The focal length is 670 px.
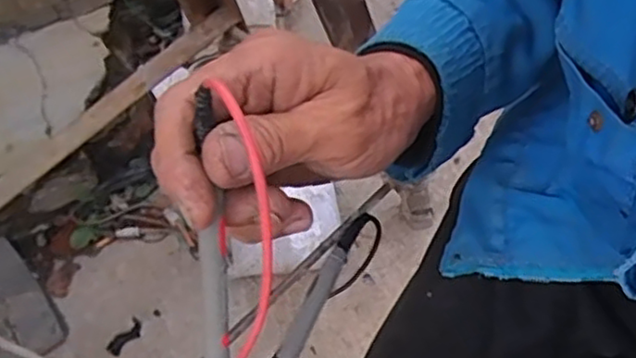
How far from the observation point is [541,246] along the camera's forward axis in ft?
1.343

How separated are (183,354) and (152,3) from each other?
0.635m

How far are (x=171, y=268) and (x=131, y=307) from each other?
0.273 feet

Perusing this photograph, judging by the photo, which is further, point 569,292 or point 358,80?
point 569,292

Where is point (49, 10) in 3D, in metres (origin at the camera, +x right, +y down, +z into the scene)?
(-0.443, -0.281, 1.198)

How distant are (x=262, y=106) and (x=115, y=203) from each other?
919 mm

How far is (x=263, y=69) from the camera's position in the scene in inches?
10.88

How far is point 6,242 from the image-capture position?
1134 millimetres

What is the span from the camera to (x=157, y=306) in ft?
3.566

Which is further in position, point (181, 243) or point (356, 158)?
point (181, 243)

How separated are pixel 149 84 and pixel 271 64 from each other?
83.0cm

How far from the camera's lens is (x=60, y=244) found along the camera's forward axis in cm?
113.7

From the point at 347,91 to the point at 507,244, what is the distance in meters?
0.194

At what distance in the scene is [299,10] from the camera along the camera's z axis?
134.0 centimetres

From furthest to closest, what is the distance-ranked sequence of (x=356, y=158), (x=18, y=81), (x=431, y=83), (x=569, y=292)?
(x=18, y=81) > (x=569, y=292) > (x=431, y=83) > (x=356, y=158)

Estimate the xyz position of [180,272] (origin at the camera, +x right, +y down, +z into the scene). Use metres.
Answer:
(-0.217, 0.151, 1.113)

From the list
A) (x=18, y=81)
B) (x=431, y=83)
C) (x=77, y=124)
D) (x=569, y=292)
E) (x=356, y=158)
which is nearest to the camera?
(x=356, y=158)

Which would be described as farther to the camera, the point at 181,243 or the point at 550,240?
the point at 181,243

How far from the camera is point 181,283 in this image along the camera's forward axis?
1.107 metres

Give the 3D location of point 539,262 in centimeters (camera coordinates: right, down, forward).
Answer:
(13.9, 5.2, 40.7)

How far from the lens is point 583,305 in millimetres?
394

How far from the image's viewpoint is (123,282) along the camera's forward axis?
1107 mm

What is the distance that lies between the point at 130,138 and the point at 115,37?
0.694 ft
